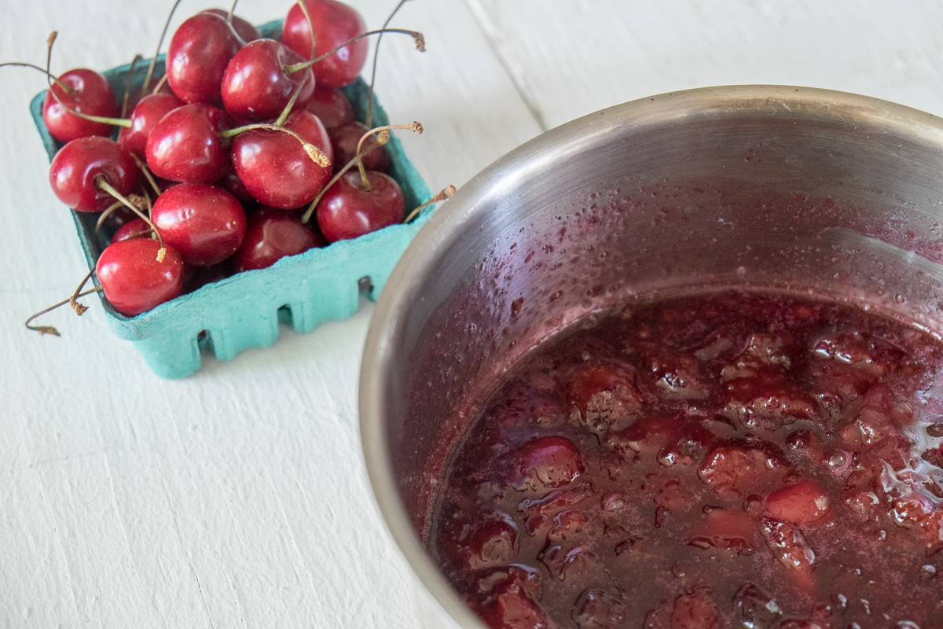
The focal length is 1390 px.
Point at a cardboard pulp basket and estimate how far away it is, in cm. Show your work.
Pixel: (256, 289)
Endpoints: (104, 303), (426, 218)
Apparent span = sqrt((426 - 104)^2 + (303 - 218)^2) = 333 px
Real span ≈ 9.7 cm
Distance = focal length * real span / apparent span = 1390 * 9.7 / 333 = 40.5 cm
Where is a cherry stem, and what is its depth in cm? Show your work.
Pixel: (354, 38)
Endpoints: (284, 66), (421, 33)
Apparent span = sqrt((421 - 284)^2 + (66 - 33)^2) = 141 px
Real span ≈ 4.0 cm
Distance = focal length * real span / apparent span = 1390 * 4.0 / 141 = 39.4 cm
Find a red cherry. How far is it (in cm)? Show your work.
Pixel: (282, 162)
Endpoints: (242, 182), (328, 140)
Apparent span = sqrt((328 - 242)^2 + (182 - 140)^2) = 96 px
Real span ≈ 2.7 cm
Distance = focal length * real span / apparent span = 1390 * 2.7 / 96 = 39.1 cm
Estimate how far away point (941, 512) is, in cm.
37.2
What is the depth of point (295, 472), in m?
0.404
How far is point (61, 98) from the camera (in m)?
0.422
